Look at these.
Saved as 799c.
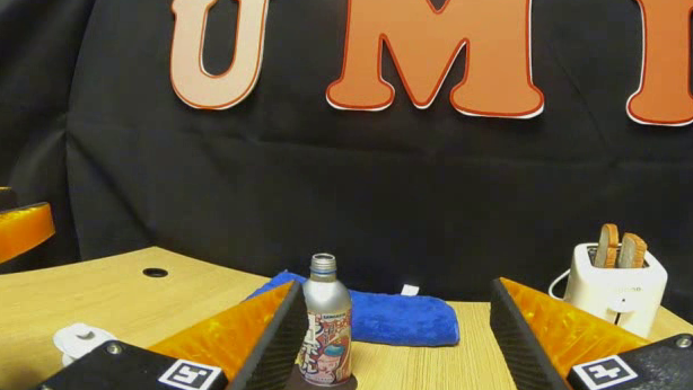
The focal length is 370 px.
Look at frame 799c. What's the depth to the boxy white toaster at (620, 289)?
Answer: The depth is 12.5 inches.
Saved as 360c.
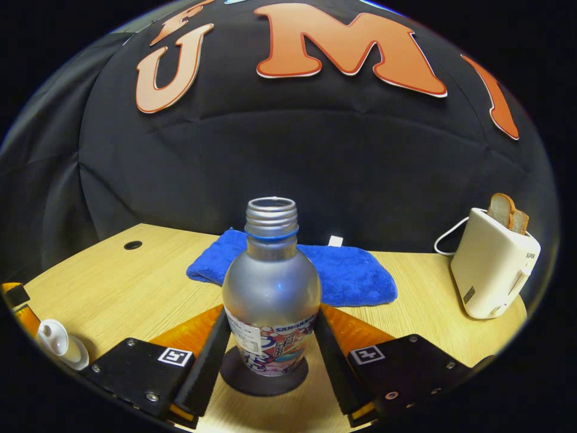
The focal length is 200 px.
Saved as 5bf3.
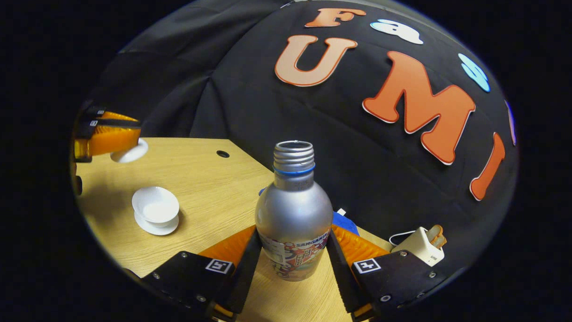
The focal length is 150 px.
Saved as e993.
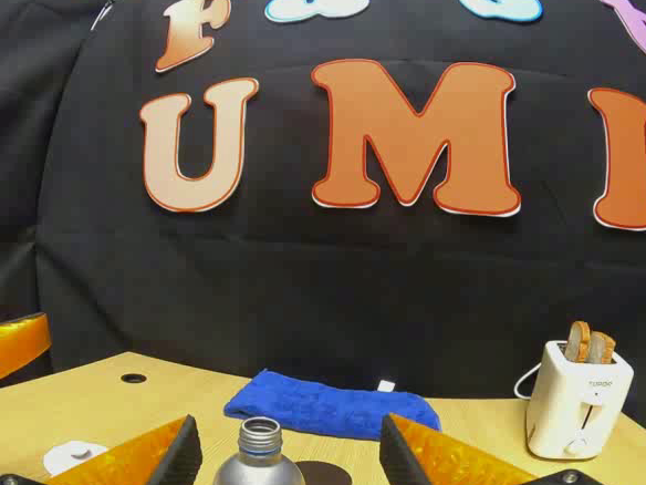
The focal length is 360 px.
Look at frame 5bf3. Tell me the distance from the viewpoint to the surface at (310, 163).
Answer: Close to 3.5 inches.
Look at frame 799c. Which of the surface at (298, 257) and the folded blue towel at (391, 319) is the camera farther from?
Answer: That would be the surface at (298, 257).
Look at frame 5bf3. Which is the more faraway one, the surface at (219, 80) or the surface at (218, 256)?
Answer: Probably the surface at (219, 80).
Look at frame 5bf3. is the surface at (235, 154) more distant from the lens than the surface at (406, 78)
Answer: yes
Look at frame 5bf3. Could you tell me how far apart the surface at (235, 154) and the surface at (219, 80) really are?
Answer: Looks like 19.0 inches.
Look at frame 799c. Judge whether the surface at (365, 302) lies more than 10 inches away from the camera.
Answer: yes
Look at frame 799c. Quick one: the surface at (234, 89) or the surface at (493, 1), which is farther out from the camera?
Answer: Farther: the surface at (234, 89)
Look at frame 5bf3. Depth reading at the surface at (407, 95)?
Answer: 11.2 inches.
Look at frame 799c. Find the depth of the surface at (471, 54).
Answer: It's about 19.3 inches away.
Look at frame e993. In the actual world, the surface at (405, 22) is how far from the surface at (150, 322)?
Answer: About 35.4 inches, straight-line.
